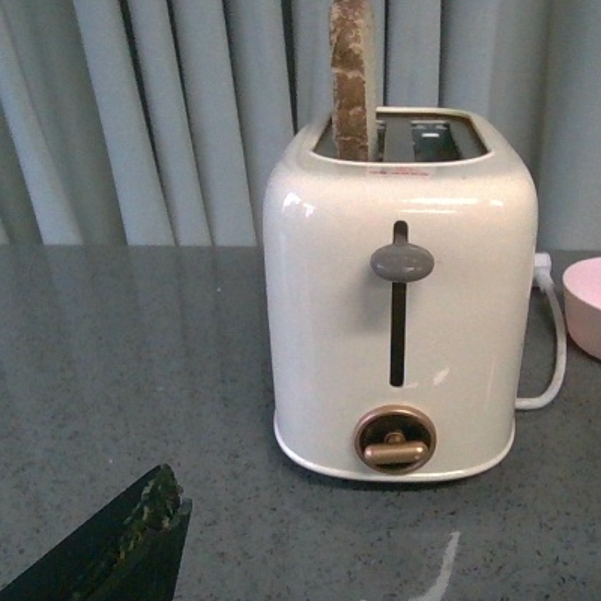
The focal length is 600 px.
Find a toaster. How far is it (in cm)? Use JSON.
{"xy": [398, 256], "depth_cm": 22.0}
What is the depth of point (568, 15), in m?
0.525
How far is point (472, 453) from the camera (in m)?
0.295
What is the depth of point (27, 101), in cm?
56.0
